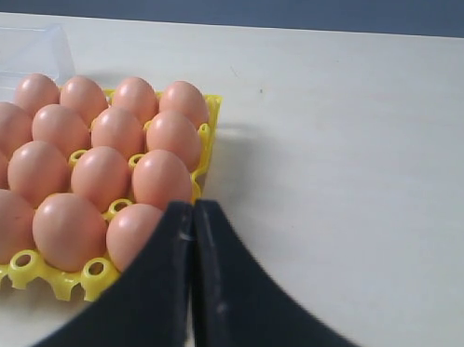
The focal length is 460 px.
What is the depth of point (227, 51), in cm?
56.6
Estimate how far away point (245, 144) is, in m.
0.407
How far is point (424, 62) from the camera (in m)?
0.512
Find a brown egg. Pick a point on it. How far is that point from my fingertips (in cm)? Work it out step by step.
Where the fingertips would meet: at (194, 233), depth ≈ 12.0 cm
Brown egg: at (68, 227), depth ≈ 26.4 cm
Ahead = object depth − fingertip depth = 26.4 − 12.0 = 14.4 cm
Right of the fingertips ≈ -7.3 cm
Down from the fingertips ≈ 3.4 cm
Straight-line distance = √(ahead² + right² + down²) = √(14.4² + (-7.3)² + 3.4²) = 16.5 cm
